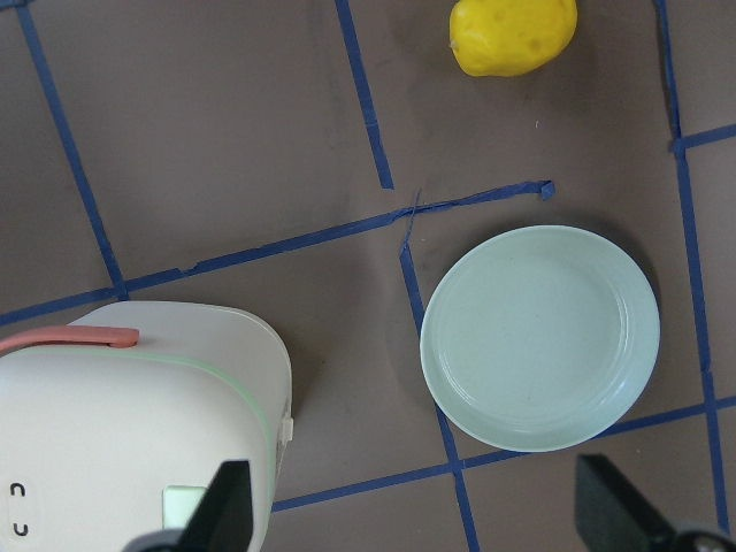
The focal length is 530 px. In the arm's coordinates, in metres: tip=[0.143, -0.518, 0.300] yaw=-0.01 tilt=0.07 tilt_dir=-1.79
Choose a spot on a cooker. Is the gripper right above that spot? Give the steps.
Cooker: pixel (127, 424)
Where the gripper would land: (390, 288)
Offset right in the picture ≈ -0.148 m
Offset up in the picture ≈ -0.040 m
Picture right, in the arm's axes = (cos(yaw), sin(yaw)) = (cos(-0.01), sin(-0.01)) = (1.000, -0.010)
Picture up, in the arm's axes = (-sin(yaw), cos(yaw)) = (0.010, 1.000)
Move = offset right × picture right + offset up × picture up = -0.148 × (1.000, -0.010) + (-0.040) × (0.010, 1.000) = (-0.148, -0.039) m
Target = tip + move = (0.143, -0.518) + (-0.148, -0.039) = (-0.005, -0.557) m
Distance to move = √((-0.148)² + (-0.039)²) = 0.153 m
Lined up (within 0.02 m)? 0.153 ≥ 0.02, so no
